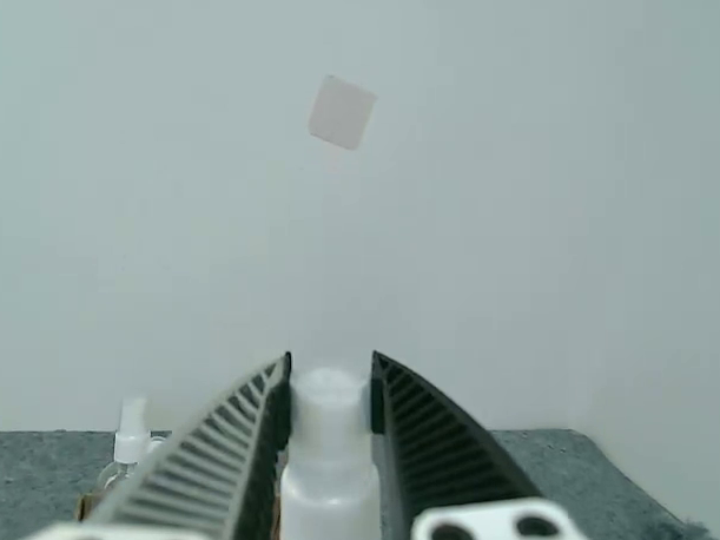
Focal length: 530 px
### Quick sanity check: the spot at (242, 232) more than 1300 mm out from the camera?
no

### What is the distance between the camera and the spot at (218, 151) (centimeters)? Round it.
49 cm

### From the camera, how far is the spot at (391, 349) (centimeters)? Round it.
65 cm

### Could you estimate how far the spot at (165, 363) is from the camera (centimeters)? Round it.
54 cm

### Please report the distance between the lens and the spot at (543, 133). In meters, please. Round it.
0.63 m

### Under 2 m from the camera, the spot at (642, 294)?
yes

